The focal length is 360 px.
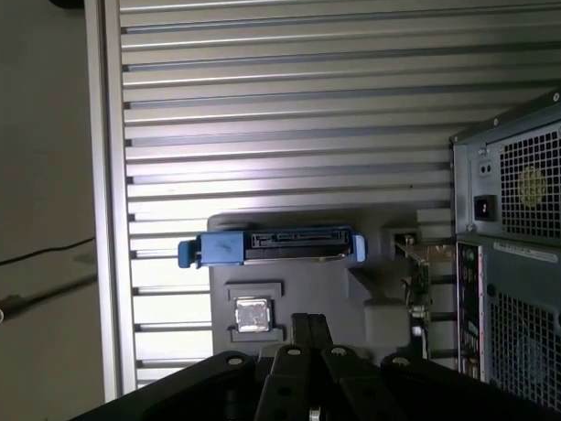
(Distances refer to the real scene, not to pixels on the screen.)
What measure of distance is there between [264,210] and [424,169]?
0.558 ft

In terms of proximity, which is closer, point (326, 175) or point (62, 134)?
point (326, 175)

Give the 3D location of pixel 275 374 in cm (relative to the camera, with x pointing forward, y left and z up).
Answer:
(10.0, 0.2, -4.6)

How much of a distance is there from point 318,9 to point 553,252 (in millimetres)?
308

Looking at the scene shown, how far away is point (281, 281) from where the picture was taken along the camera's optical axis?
0.371m

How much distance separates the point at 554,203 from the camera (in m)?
0.244

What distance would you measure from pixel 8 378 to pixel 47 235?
0.509 metres

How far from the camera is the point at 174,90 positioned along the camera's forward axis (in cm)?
38.2

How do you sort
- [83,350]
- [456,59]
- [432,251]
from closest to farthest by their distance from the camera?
[432,251] → [456,59] → [83,350]

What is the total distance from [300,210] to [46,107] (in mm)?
1222

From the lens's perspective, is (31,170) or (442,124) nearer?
(442,124)

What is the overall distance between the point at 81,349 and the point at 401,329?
1.278 metres

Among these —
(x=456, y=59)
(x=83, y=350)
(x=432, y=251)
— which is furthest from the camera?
(x=83, y=350)

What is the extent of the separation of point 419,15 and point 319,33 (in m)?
0.104

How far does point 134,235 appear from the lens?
1.264 feet

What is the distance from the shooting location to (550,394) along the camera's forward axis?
0.775 ft

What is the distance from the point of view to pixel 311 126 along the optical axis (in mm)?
377

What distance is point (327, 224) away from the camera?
0.368 meters

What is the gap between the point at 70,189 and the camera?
120.5 cm

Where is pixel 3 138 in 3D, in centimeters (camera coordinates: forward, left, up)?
(122.9, 94.7, 24.5)

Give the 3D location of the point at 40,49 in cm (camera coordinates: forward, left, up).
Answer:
(122.1, 81.3, 54.4)

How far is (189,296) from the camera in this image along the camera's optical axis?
38.2 cm

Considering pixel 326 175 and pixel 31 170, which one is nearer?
pixel 326 175
